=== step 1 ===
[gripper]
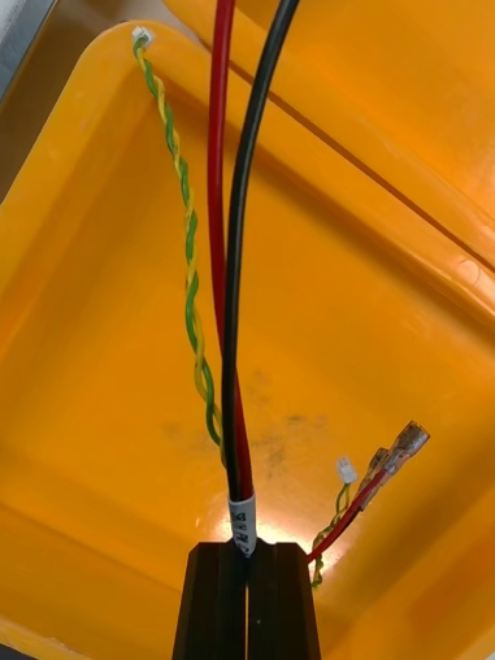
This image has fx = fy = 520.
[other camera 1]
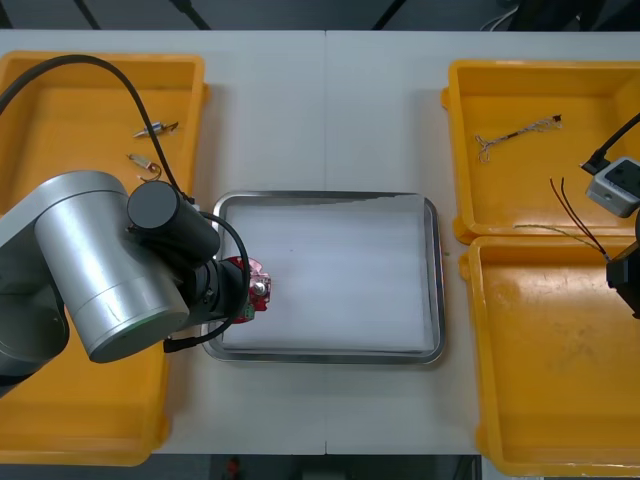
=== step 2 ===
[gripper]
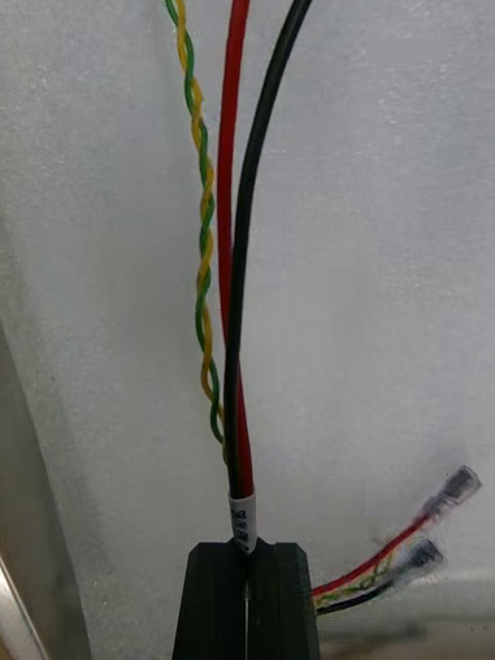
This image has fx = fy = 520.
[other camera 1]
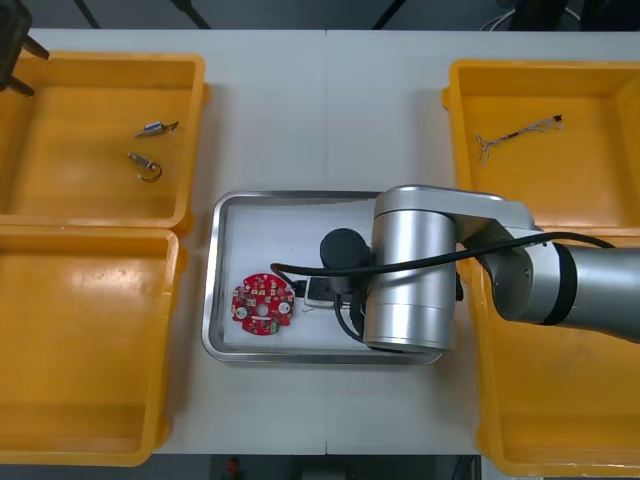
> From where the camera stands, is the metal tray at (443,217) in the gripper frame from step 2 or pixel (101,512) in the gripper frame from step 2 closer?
The metal tray at (443,217) in the gripper frame from step 2
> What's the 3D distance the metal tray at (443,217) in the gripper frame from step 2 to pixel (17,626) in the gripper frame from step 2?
0.150 m
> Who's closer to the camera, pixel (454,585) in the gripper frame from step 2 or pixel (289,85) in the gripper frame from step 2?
Pixel (289,85) in the gripper frame from step 2
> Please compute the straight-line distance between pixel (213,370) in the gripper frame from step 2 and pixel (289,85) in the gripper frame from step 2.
0.069 m
